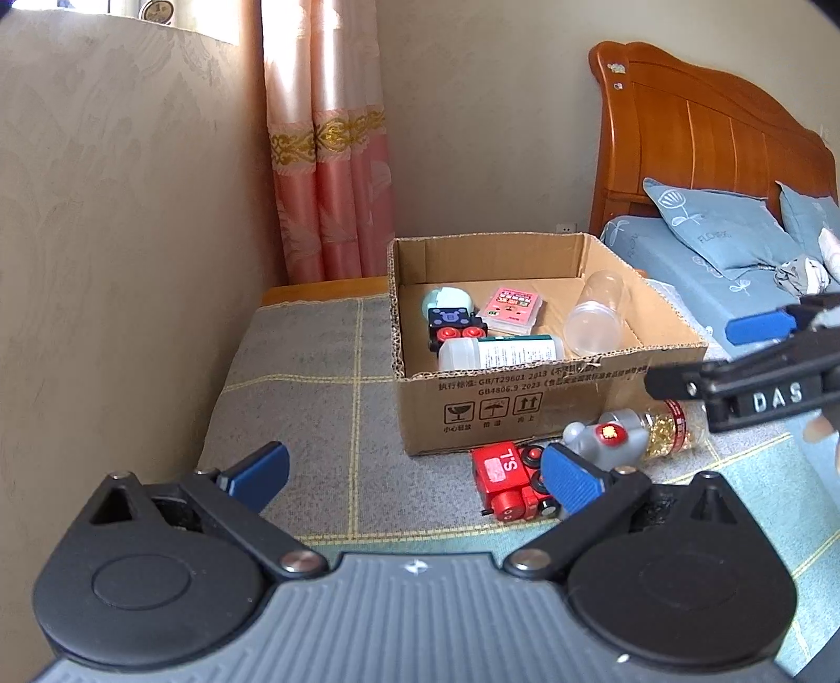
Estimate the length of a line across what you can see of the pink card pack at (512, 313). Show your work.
True span ~ 5.3 cm
Endpoints: (484, 308), (536, 318)
Apparent span = sqrt((536 - 484)**2 + (318 - 308)**2) = 53 px
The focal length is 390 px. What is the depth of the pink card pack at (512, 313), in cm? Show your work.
Distance = focal length * true span / apparent span = 390 * 5.3 / 53 = 39.0 cm
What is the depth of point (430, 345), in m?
0.343
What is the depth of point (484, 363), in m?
0.256
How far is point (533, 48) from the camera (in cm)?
93.6
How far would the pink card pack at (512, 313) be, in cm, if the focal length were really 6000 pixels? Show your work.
Distance = focal length * true span / apparent span = 6000 * 5.3 / 53 = 600.0 cm
